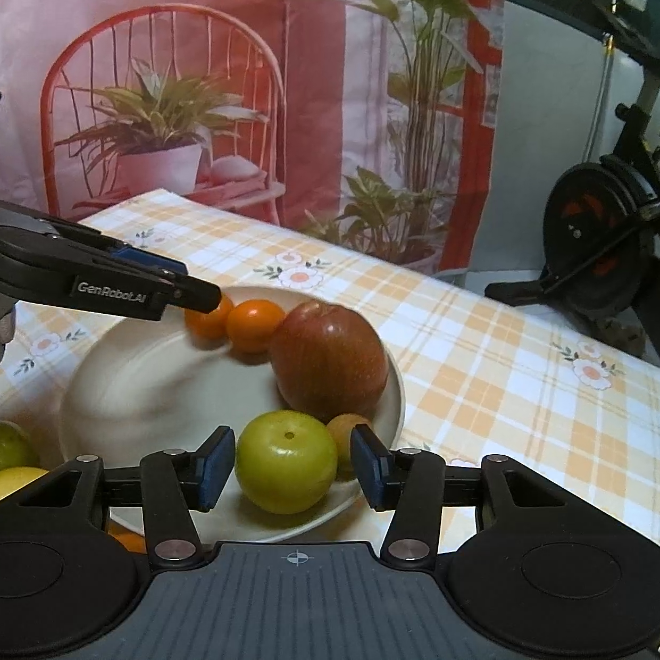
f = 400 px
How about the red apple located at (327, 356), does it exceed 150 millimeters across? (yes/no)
No.
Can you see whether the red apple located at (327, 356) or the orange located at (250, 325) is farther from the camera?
orange
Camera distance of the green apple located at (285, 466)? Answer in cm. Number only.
15.6
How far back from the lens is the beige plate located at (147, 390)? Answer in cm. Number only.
24.1
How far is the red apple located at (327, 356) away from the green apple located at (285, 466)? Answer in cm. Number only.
6.0
